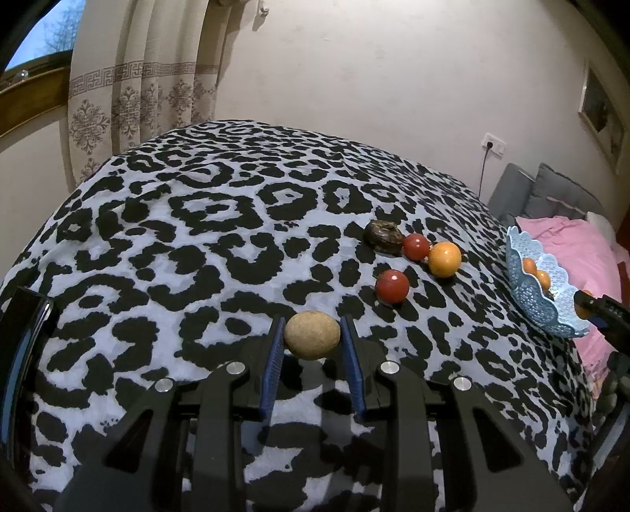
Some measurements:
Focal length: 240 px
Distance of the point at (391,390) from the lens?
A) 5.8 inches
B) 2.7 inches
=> B
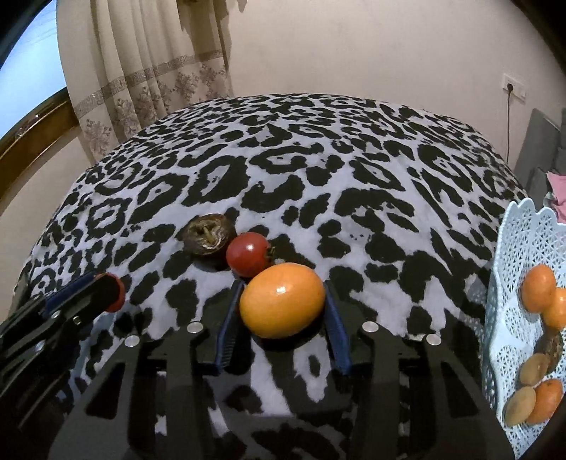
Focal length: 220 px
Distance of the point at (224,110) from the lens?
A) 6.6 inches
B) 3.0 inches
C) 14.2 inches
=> C
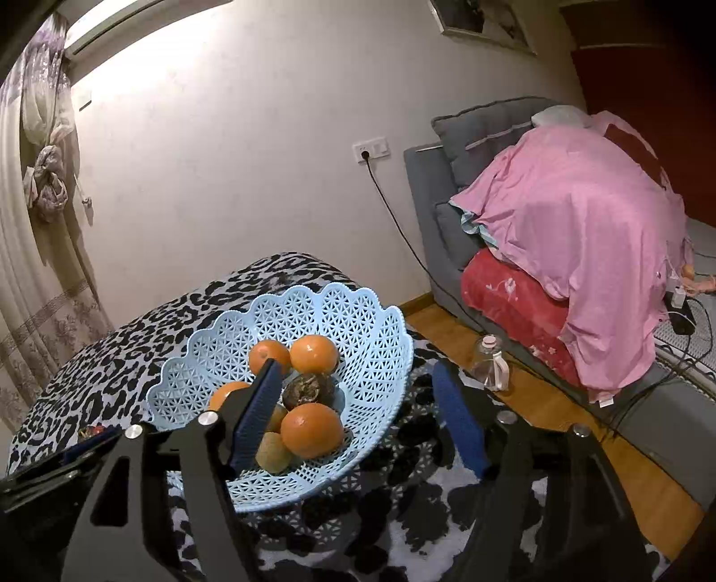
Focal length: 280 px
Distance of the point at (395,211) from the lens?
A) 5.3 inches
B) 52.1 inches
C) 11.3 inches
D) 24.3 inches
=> B
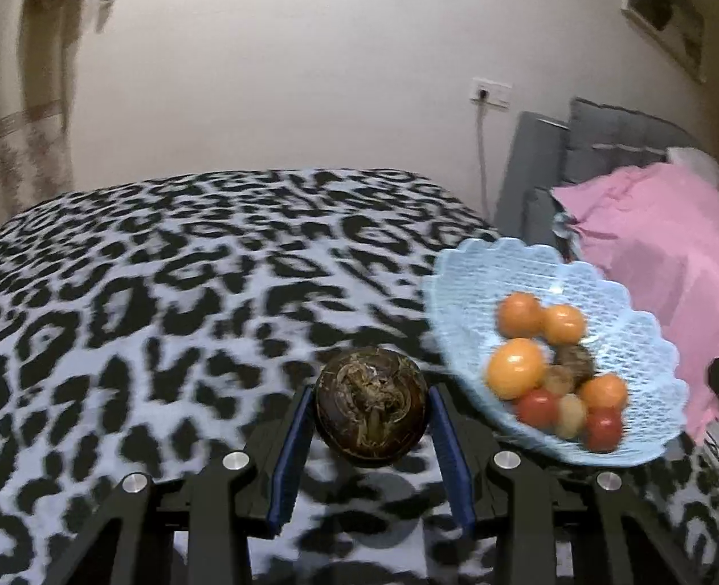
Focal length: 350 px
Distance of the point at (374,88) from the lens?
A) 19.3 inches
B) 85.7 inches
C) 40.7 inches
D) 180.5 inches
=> C
